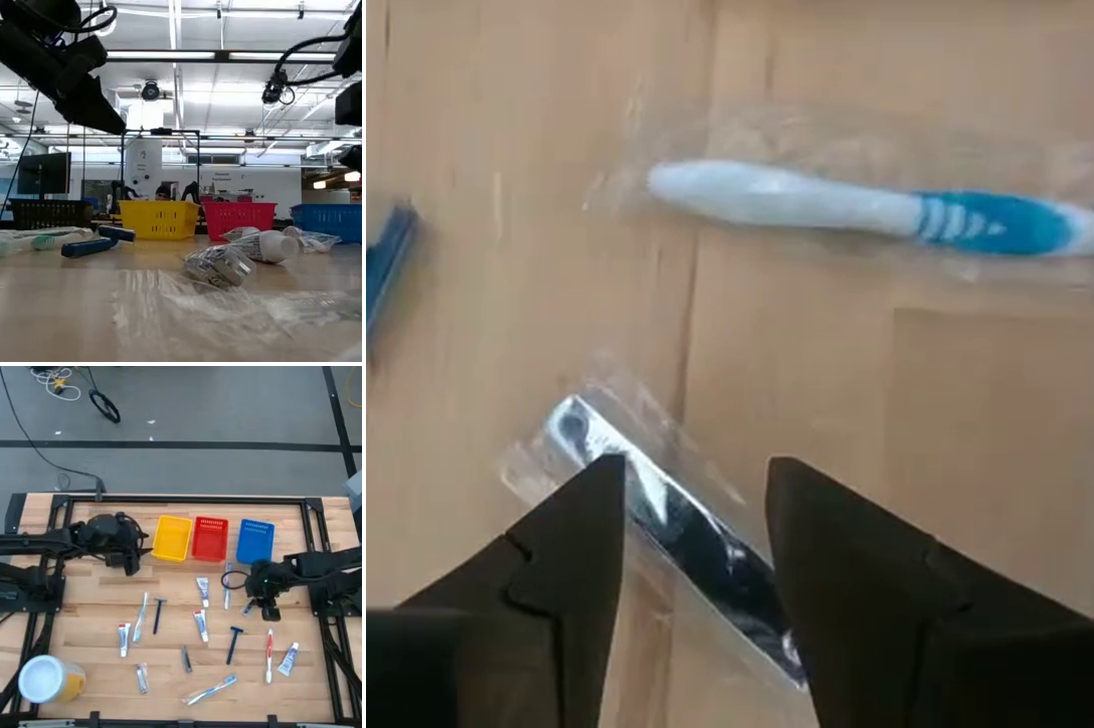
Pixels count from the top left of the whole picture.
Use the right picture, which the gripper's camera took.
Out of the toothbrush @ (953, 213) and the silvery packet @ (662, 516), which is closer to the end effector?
The silvery packet.
